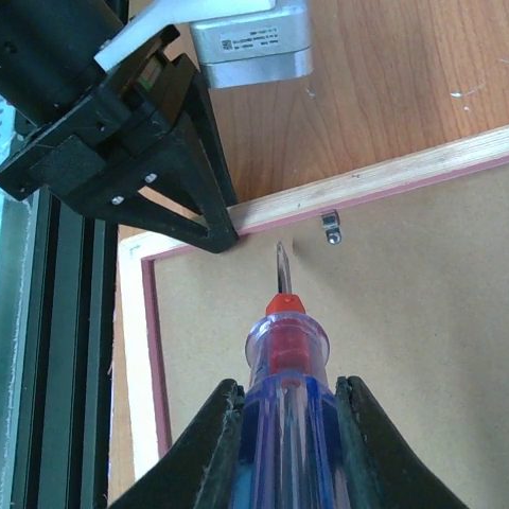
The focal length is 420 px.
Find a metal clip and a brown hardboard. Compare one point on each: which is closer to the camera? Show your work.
Metal clip: pixel (330, 217), depth: about 22.4 cm
Brown hardboard: pixel (467, 294), depth: about 20.0 cm
Comparison: 20.0 < 22.4
Closer: brown hardboard
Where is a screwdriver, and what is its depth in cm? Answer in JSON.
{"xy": [290, 466], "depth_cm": 6.9}
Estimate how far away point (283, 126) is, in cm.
25.2
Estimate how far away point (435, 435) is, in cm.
18.9
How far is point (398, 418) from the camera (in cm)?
19.5
